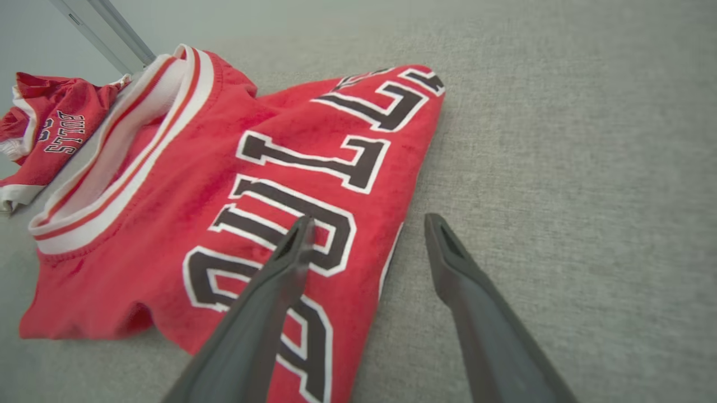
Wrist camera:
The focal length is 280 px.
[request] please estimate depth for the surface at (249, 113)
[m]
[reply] 0.150 m
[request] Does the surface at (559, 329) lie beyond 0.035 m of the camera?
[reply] yes
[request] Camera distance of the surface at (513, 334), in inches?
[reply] 2.4 in
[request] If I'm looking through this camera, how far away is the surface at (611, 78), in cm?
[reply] 13.4 cm
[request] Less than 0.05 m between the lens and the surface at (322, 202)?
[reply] no
